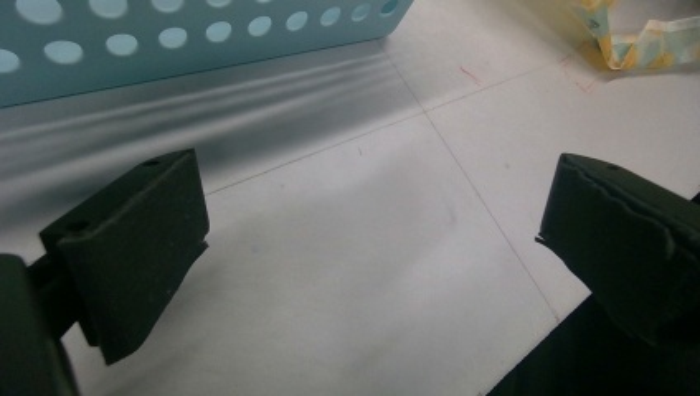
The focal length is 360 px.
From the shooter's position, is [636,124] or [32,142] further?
[636,124]

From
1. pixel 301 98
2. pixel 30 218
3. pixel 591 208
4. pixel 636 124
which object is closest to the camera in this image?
pixel 591 208

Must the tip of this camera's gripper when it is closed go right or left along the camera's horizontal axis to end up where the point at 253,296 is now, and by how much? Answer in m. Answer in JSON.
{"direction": "left", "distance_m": 0.036}

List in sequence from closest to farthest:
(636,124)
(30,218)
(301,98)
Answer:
(30,218) → (301,98) → (636,124)

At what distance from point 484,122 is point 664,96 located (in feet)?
0.536

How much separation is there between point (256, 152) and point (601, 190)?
108mm

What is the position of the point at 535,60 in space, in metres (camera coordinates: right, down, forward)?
(0.111, -0.082, 0.212)

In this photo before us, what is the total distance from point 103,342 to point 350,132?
113 millimetres

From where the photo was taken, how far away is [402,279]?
0.135 meters

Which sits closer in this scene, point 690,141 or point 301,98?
point 301,98

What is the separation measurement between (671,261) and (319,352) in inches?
3.71

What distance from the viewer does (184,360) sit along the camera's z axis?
0.342ft

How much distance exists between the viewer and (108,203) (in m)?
0.063

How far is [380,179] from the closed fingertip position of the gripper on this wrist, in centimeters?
4.1

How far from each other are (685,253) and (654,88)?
256 mm

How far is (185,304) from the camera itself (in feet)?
0.359

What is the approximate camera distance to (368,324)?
125mm

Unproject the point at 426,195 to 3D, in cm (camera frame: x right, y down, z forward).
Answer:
(3.3, -0.1, 15.2)

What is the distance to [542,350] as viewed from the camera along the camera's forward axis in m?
0.141

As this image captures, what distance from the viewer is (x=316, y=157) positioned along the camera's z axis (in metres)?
0.143

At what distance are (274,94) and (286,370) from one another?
10.3 cm

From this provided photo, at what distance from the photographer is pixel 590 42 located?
0.791 feet

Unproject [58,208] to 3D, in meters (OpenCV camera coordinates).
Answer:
(-0.088, 0.003, 0.107)

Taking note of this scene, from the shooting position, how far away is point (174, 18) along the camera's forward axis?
0.109m

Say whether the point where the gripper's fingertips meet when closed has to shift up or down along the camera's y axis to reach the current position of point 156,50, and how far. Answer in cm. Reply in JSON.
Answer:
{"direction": "up", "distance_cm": 4.4}

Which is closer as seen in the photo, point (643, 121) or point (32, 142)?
point (32, 142)

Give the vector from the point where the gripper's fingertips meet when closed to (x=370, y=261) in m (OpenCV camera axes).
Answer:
(0.003, 0.028, 0.026)
